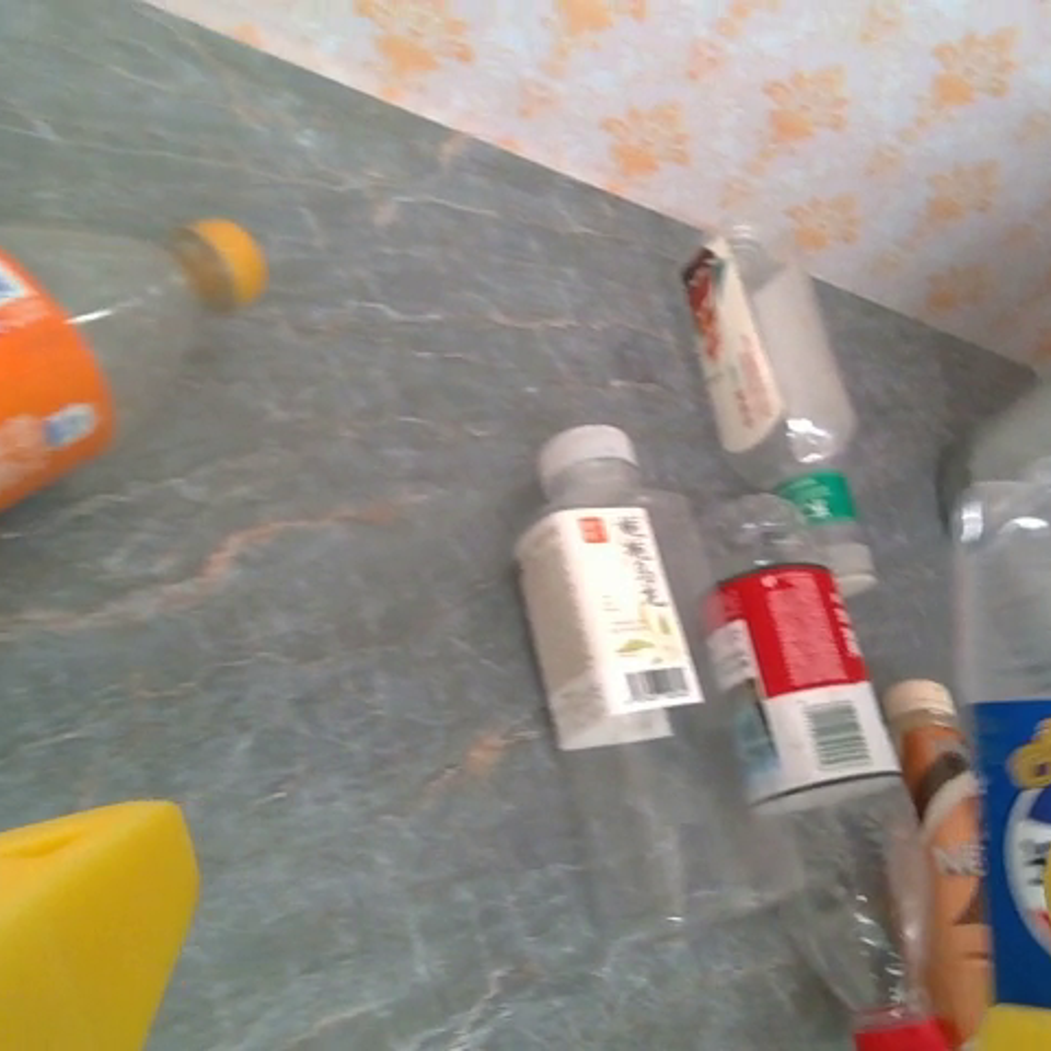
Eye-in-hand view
**Question:** Estimate the red-and-white label located at (782, 644)'s real width, not how big it looks in the image.
**Answer:** Maybe 55 mm.

**Question:** What's the overall length of the red-and-white label located at (782, 644)?
**Answer:** 89 mm or so.

**Question:** Which sits further from the lens, the white cap located at (572, 447) or the white-labelled bottle located at (782, 406)?
**Answer:** the white-labelled bottle

**Question:** Not the pixel distance, the real one: how far is the red-and-white label located at (782, 644) from the white cap located at (572, 447)?
**Answer:** I'd say 117 mm.

